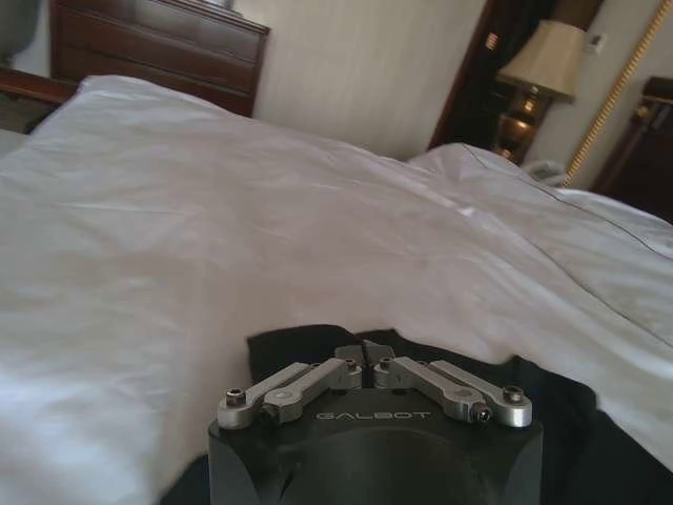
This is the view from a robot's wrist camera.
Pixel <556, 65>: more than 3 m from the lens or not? no
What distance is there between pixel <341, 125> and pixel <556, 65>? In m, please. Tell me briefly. The distance of pixel <341, 125> from pixel <556, 65> is about 1.673 m.
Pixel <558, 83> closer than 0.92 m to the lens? no
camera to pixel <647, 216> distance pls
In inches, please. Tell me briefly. The camera is separated from pixel <647, 216> by 63.9 in.
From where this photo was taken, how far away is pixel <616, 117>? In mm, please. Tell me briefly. Pixel <616, 117> sits 1995 mm from the camera.
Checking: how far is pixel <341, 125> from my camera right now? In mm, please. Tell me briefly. Measured from the camera, pixel <341, 125> is 3331 mm away.
